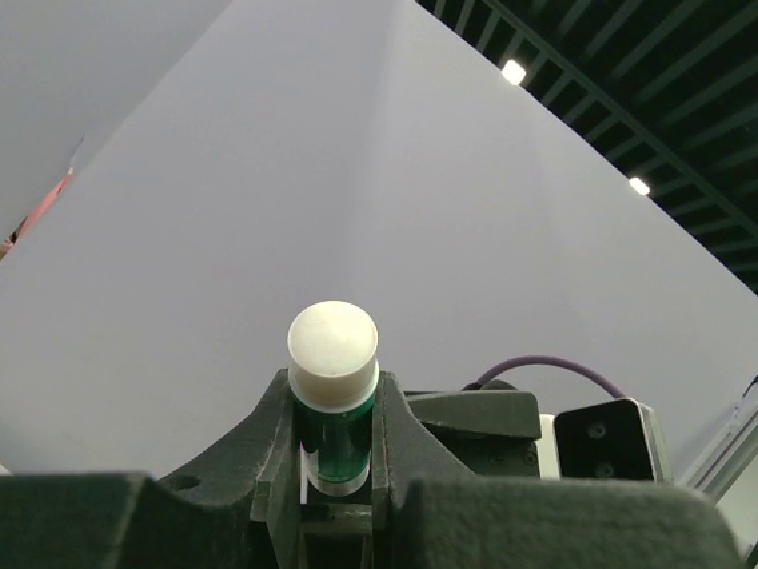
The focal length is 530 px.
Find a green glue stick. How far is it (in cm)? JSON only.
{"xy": [331, 339], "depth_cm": 10.7}
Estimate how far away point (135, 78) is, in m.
0.790
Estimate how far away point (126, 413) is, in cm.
80.8
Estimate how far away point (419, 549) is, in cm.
3.2
